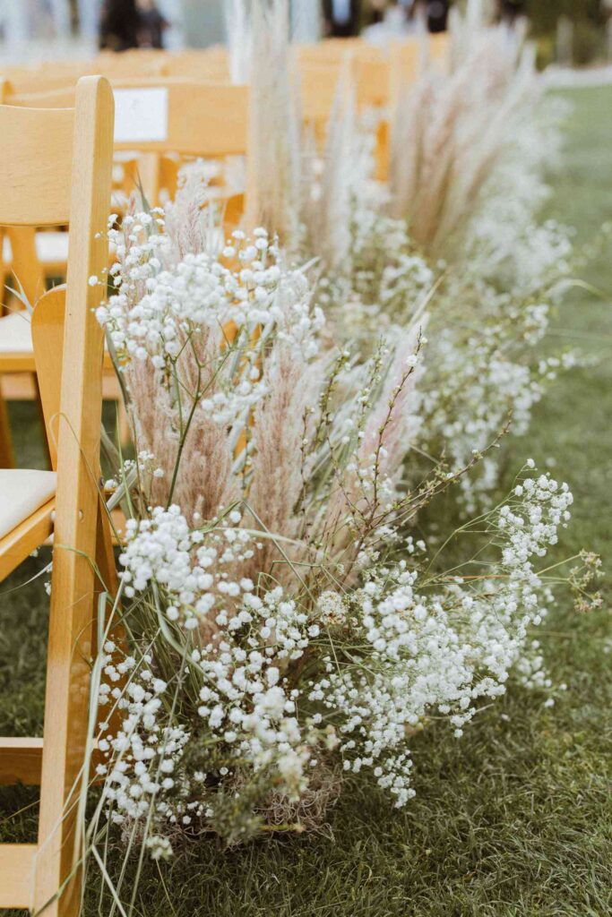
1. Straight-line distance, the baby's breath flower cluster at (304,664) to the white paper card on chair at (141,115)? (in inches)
35.3 in
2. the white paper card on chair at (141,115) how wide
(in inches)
3.8 in
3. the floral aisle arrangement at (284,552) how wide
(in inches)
Around 17.1 in across.
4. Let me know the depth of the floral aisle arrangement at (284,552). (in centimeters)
Approximately 144.8 cm.
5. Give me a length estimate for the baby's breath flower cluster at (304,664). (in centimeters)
It's about 46.0 cm long.
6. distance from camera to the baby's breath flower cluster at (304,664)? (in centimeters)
Around 147.2 cm.
